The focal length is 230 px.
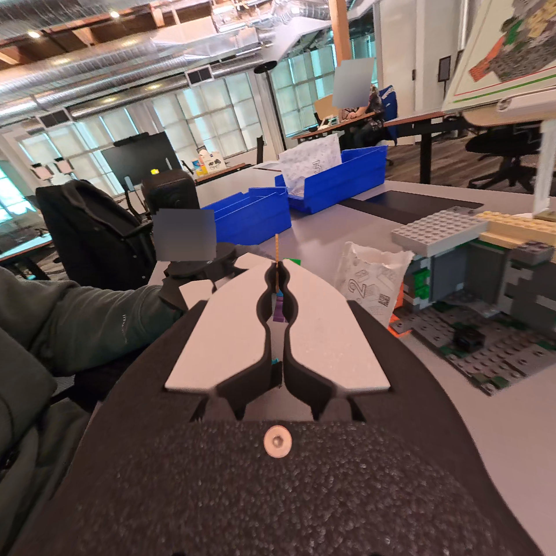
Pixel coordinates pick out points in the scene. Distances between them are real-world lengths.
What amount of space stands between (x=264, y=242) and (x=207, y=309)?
511 mm

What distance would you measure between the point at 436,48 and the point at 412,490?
5921 mm

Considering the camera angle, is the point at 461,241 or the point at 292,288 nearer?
the point at 292,288

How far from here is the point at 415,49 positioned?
3.962 metres

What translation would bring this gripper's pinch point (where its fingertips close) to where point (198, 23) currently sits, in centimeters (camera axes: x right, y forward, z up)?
(-140.8, 397.1, 447.9)

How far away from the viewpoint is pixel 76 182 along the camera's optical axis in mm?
1182

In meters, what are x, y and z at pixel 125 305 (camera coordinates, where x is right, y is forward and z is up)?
(-0.200, 0.305, -0.037)

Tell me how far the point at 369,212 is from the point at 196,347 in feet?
1.864

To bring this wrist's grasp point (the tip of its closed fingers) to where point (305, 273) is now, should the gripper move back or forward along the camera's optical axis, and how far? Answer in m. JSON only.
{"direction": "back", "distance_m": 0.031}

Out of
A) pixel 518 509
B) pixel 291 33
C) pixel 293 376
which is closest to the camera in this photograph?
pixel 293 376

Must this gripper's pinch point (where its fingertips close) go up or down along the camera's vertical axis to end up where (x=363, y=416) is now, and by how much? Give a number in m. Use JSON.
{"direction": "down", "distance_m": 0.043}

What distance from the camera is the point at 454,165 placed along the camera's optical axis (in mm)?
2922

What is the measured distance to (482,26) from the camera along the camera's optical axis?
28.6cm

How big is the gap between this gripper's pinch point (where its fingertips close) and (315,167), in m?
0.705

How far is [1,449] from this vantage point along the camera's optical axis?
8.00 inches

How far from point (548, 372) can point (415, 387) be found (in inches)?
8.56

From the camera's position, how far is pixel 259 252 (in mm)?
236

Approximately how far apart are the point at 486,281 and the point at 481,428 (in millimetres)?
142

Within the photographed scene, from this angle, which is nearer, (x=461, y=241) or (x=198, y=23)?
(x=461, y=241)

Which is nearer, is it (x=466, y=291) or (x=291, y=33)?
(x=466, y=291)

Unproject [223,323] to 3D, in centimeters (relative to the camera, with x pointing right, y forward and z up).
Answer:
(-2.0, 8.4, -1.6)

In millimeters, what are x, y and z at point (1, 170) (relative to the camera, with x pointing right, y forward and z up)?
(-5680, 4798, 2219)

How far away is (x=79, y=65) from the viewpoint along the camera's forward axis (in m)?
3.717

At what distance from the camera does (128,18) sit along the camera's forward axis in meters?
3.607

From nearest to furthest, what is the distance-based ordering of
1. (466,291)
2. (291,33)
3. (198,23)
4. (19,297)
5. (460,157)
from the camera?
(466,291) < (19,297) < (460,157) < (198,23) < (291,33)

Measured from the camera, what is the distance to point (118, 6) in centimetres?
252.4

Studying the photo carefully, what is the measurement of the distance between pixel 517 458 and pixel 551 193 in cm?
249.4
